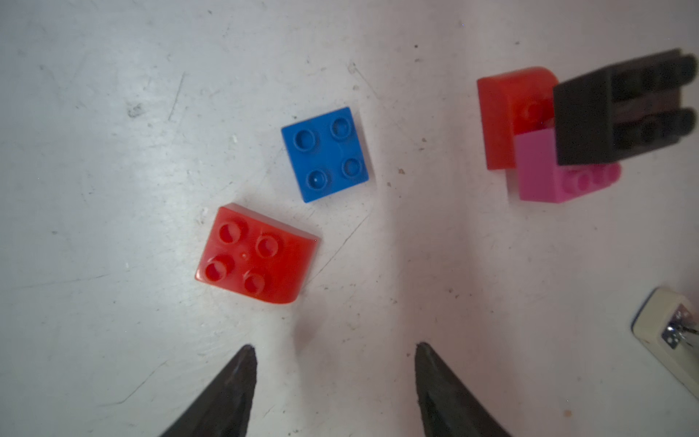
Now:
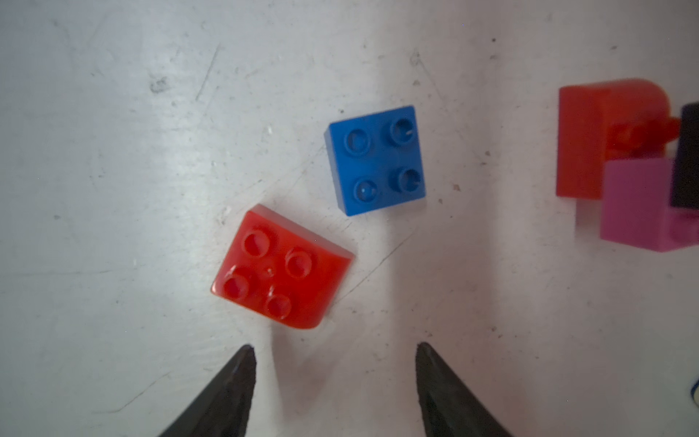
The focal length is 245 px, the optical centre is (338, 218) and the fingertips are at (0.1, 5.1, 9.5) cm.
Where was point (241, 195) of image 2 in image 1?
[215, 197]
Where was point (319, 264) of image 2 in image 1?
[285, 245]
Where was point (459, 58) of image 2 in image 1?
[389, 63]
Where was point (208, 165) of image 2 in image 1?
[184, 174]
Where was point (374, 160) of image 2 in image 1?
[320, 154]
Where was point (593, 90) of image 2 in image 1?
[499, 79]
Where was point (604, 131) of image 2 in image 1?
[510, 111]
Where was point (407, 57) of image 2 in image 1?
[345, 67]
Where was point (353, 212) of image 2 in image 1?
[309, 199]
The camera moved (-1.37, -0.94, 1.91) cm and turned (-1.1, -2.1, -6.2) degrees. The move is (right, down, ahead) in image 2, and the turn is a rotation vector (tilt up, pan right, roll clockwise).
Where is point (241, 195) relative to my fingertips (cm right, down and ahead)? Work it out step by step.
Same point in image 1: (215, 197)
Lens distortion: small
With the camera's turn undone = (215, 197) rotated by (1.1, 2.1, 6.2) degrees = (229, 180)
Parallax in y = 180 - 195 = -15 px
Pixels from centre = 180 - 218 = -38 px
Depth = (focal length * move down - pixels from centre * move ahead) / parallax = (245 * (-0.94) - (-38) * 1.91) / (-15) = (-230.3 - (-72.58)) / (-15) = -157.72 / (-15) = 10.5 cm
Right of the camera = (x - centre x) * depth / focal length = (241 - 338) * 10.5 / 245 = -4.2 cm
Down from the camera = (y - centre y) * depth / focal length = (195 - 218) * 10.5 / 245 = -1.0 cm
Offset = (right, down, depth) - fingertips = (-4.2, -1.0, 10.5) - (0.1, 5.1, 9.5) = (-4.3, -6.1, 1.0) cm
Is that point where the fingertips would close? no
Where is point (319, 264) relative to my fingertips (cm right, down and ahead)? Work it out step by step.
Same point in image 1: (285, 245)
Lens distortion: small
With the camera's turn undone = (285, 245) rotated by (1.1, 2.1, 6.2) degrees = (292, 235)
Parallax in y = 235 - 264 = -29 px
Pixels from centre = 235 - 218 = 17 px
Depth = (focal length * move down - pixels from centre * move ahead) / parallax = (245 * (-0.94) - 17 * 1.91) / (-29) = (-230.3 - 32.47) / (-29) = -262.77 / (-29) = 9.1 cm
Right of the camera = (x - centre x) * depth / focal length = (319 - 338) * 9.1 / 245 = -0.7 cm
Down from the camera = (y - centre y) * depth / focal length = (264 - 218) * 9.1 / 245 = 1.7 cm
Offset = (right, down, depth) - fingertips = (-0.7, 1.7, 9.1) - (0.1, 5.1, 9.5) = (-0.8, -3.4, -0.4) cm
Is that point where the fingertips would close? no
